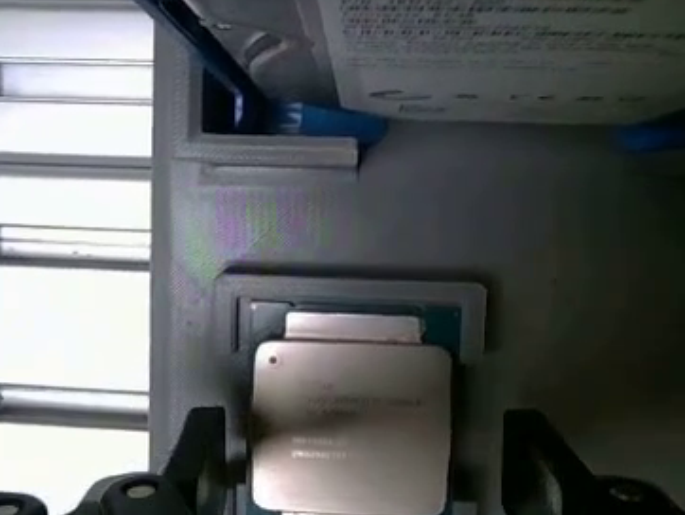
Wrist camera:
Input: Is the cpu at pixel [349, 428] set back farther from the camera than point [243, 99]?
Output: Yes
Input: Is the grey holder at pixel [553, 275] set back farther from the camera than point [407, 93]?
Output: Yes
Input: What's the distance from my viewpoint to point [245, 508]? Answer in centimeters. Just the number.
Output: 16.4
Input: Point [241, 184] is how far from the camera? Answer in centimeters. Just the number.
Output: 16.8
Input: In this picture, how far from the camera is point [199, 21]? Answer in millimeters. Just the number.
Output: 90
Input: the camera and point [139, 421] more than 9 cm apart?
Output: Yes
